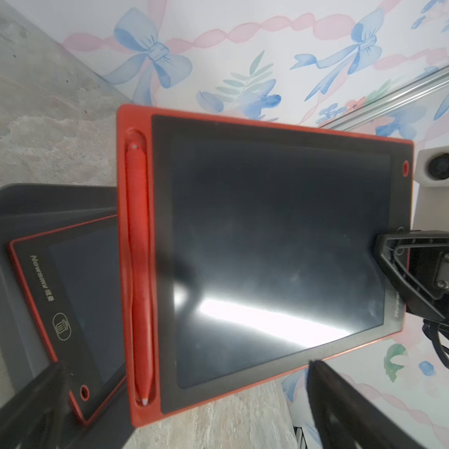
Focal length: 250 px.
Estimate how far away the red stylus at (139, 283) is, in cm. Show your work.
Actual span ~ 11.6 cm
Endpoints: (135, 138), (144, 405)
Span in pixels = sqrt((144 - 135)**2 + (405 - 138)**2) = 267 px
Depth = focal length * actual span / span in pixels = 250 * 11.6 / 267 = 10.9 cm
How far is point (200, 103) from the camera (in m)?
0.507
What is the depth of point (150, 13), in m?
0.330
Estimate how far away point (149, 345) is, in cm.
11.9
